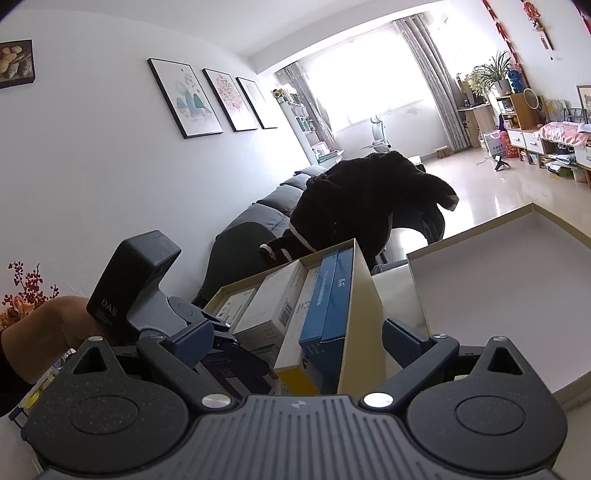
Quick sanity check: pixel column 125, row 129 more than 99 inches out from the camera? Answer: no
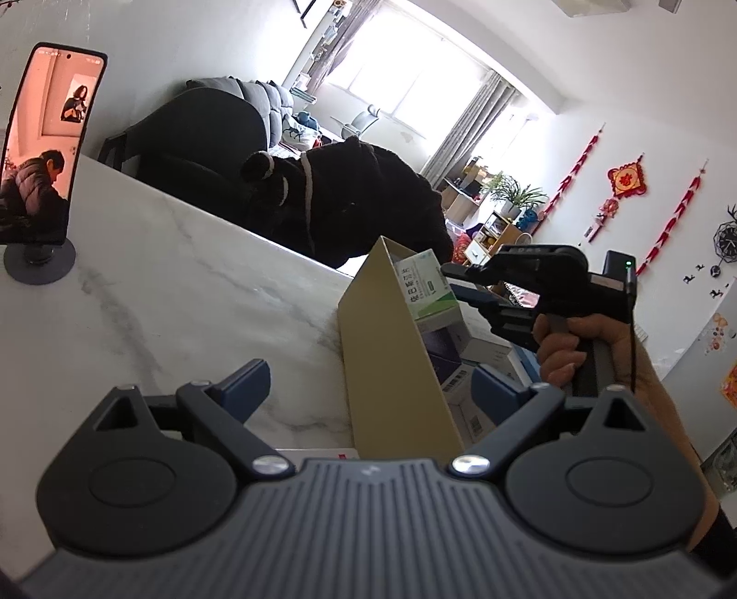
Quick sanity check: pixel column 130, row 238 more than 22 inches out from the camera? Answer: no
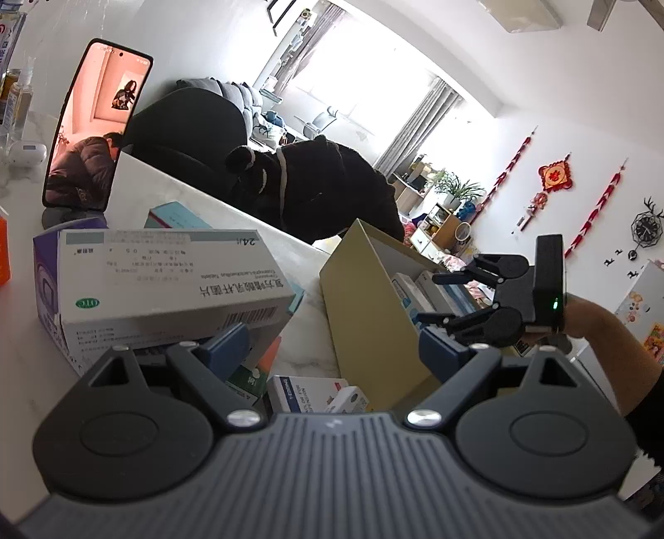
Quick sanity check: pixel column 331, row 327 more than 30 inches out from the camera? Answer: no
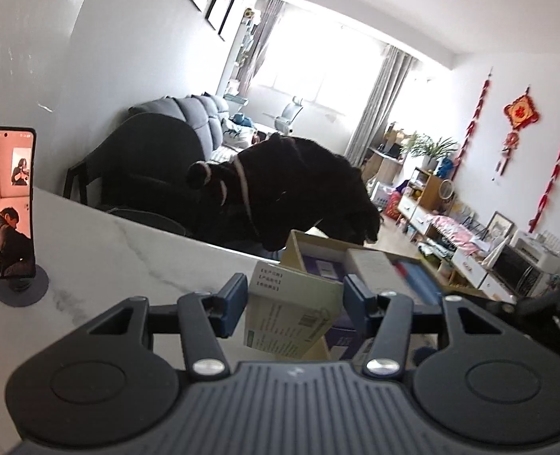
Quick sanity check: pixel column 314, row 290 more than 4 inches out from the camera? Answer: yes
